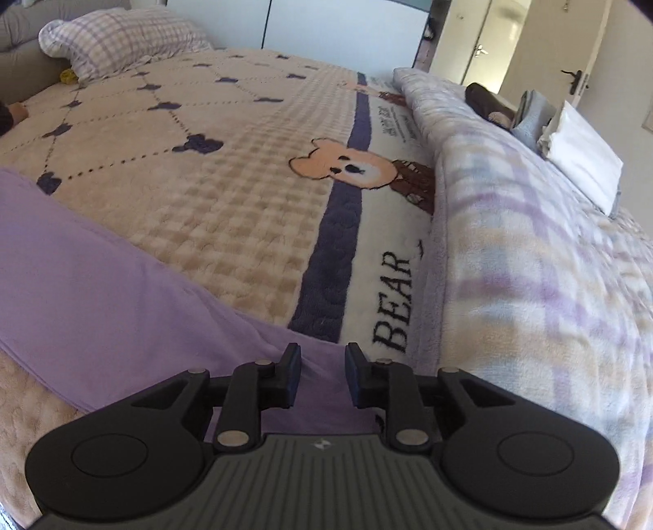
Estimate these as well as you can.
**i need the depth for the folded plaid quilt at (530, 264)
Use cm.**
Estimated at 13.3 cm.

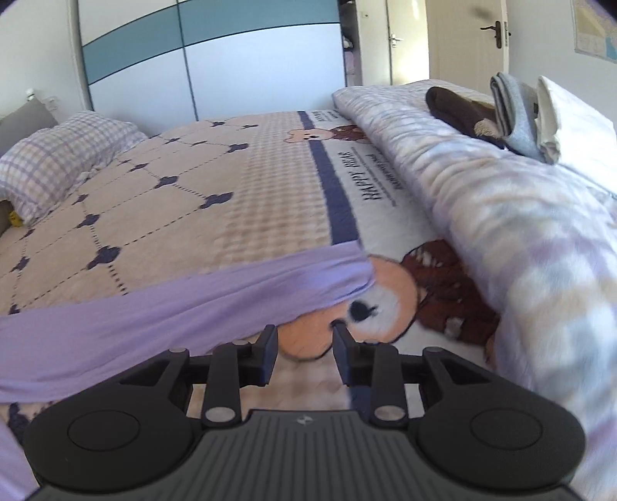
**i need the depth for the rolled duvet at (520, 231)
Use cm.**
Estimated at 13.4 cm.

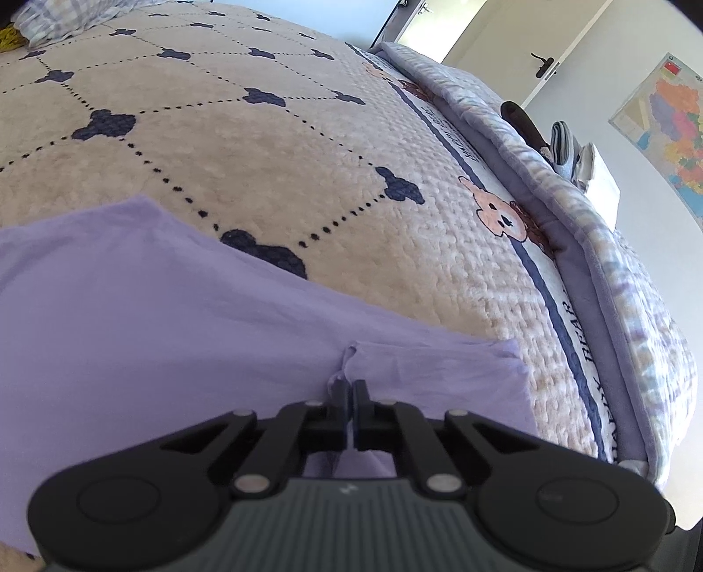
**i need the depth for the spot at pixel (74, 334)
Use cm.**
Estimated at 11.0 cm.

